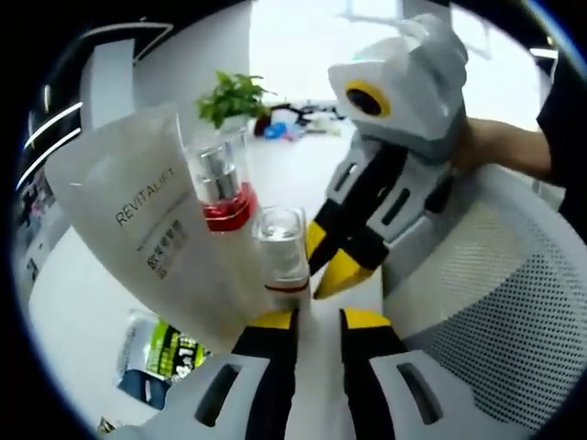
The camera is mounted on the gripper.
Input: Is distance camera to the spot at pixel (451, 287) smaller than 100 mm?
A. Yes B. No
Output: B
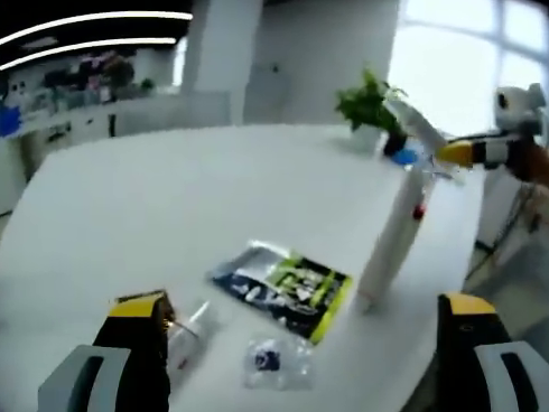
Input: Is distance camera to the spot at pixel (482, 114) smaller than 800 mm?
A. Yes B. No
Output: B
